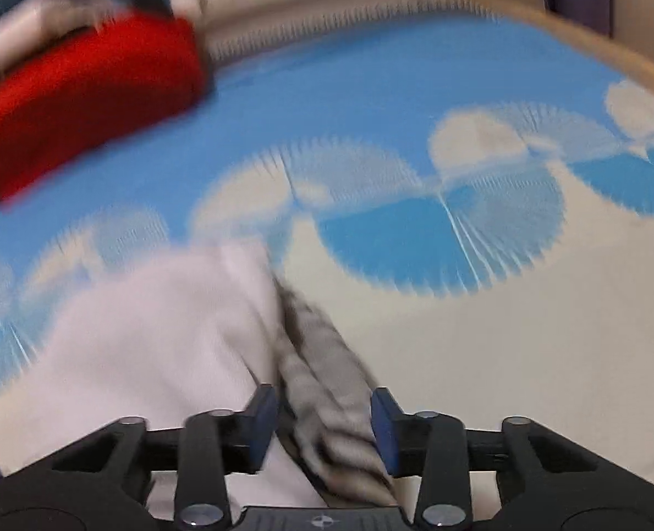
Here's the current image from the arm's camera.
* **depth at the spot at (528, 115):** 49.9 cm
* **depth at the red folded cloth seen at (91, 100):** 67.8 cm
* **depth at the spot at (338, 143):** 53.8 cm
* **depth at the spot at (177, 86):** 73.5 cm
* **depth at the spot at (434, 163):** 45.7 cm
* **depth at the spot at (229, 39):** 110.9 cm
